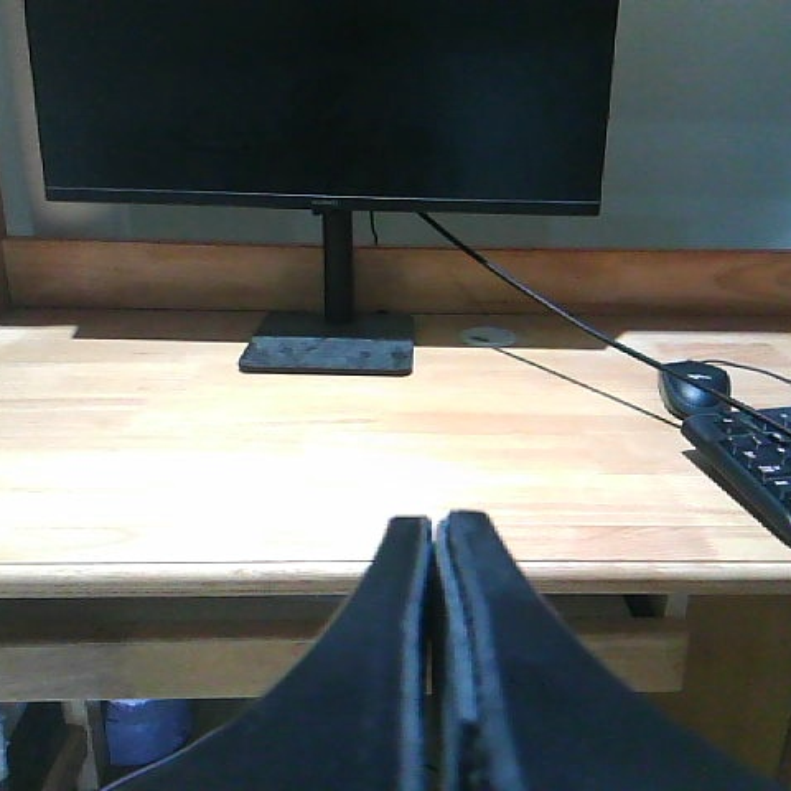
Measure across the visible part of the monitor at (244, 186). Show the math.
Actual size: about 53.6 cm
Opposite edges: (45, 186), (600, 186)
Apparent size = 600 - 45 = 555 px
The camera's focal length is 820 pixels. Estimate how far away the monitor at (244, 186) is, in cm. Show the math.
Distance from the camera = focal length * actual size / apparent size = 820 * 53.6 / 555 = 79.2 cm
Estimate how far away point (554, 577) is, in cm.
52.4
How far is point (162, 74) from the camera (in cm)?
75.9
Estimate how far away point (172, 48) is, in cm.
75.1
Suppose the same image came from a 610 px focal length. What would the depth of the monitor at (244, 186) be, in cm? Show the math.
Distance from the camera = focal length * actual size / apparent size = 610 * 53.6 / 555 = 58.9 cm
